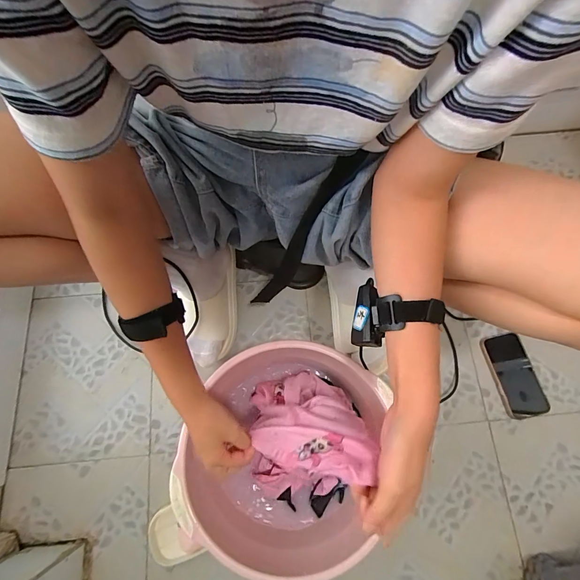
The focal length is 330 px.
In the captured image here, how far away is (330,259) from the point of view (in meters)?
0.465

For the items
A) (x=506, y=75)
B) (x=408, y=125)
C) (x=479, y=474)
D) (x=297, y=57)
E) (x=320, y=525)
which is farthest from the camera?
(x=479, y=474)

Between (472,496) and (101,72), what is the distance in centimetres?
74.0

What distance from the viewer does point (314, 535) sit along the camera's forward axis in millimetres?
496

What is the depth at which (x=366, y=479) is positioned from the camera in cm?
32.3

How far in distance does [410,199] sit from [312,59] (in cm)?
14.9

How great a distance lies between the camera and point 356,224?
0.398 metres

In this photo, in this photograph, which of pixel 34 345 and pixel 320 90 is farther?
pixel 34 345

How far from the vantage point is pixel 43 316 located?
2.065 ft

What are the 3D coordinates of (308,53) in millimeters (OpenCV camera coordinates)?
(12, -163, 225)

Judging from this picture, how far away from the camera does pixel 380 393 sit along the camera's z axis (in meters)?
0.472

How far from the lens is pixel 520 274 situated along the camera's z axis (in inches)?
11.54

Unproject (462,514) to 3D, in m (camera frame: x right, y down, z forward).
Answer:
(0.289, 0.374, 0.546)

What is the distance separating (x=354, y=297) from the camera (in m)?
0.554

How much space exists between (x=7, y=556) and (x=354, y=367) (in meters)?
0.582

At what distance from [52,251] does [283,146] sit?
0.261 metres

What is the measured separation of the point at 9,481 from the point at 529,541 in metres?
0.850

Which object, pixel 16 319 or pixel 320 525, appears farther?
pixel 16 319

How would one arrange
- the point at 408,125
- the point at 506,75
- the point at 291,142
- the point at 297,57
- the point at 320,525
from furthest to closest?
the point at 320,525 > the point at 291,142 > the point at 408,125 > the point at 297,57 > the point at 506,75

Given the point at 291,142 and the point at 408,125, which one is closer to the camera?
the point at 408,125

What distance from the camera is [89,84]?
0.215m

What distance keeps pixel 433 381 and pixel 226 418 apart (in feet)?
0.773

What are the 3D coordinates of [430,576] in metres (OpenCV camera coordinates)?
(0.221, 0.453, 0.516)
